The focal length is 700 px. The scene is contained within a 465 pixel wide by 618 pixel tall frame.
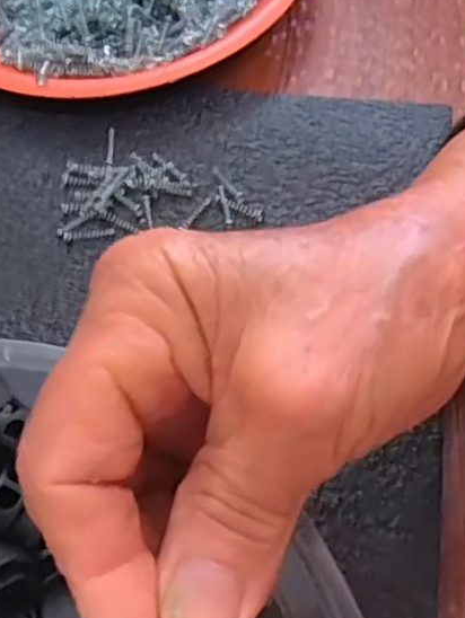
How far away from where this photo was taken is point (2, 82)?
11.35 inches

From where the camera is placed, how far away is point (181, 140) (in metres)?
0.290

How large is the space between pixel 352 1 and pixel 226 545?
27.6cm

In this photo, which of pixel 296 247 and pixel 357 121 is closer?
pixel 296 247

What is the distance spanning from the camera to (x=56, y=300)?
26.4cm

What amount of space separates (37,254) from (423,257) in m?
0.173

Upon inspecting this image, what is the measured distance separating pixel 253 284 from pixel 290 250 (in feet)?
0.038

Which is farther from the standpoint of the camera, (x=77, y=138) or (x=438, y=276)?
(x=77, y=138)

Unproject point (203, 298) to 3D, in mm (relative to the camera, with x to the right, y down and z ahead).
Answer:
(-6, -2, 138)

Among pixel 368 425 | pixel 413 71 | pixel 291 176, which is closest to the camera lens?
pixel 368 425

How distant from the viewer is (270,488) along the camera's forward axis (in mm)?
138

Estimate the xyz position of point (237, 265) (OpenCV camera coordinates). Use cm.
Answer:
(0.1, -0.9, 13.8)

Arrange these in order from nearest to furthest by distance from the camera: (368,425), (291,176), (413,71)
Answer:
(368,425)
(291,176)
(413,71)

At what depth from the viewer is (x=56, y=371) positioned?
0.141 metres

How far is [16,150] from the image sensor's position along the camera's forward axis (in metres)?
0.291

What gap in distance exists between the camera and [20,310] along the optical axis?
26.3 cm

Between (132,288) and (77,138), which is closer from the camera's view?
(132,288)

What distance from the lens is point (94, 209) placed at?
0.275 m

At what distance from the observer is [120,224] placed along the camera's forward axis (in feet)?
0.899

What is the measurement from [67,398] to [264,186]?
0.531ft

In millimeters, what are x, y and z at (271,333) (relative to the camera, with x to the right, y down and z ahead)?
(7, 4, 132)

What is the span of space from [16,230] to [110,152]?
0.049m
